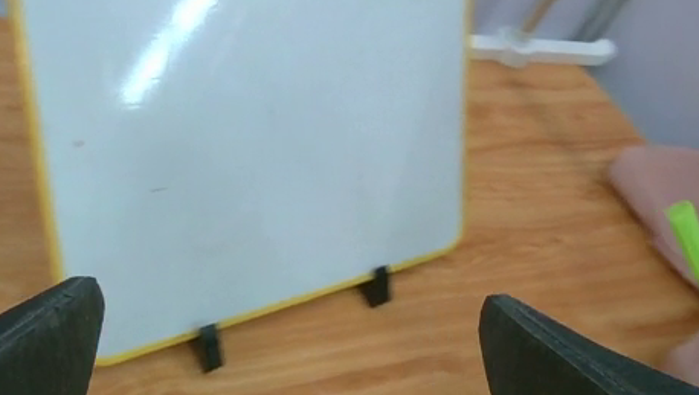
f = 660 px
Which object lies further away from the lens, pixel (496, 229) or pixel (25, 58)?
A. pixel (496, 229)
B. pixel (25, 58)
A

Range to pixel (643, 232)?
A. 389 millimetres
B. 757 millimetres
B

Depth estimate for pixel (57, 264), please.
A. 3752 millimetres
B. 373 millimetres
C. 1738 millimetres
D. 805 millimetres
B

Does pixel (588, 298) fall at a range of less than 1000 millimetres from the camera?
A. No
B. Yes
B

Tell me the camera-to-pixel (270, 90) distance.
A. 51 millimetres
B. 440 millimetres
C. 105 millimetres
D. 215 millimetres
B

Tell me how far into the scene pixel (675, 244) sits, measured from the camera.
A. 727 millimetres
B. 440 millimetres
A

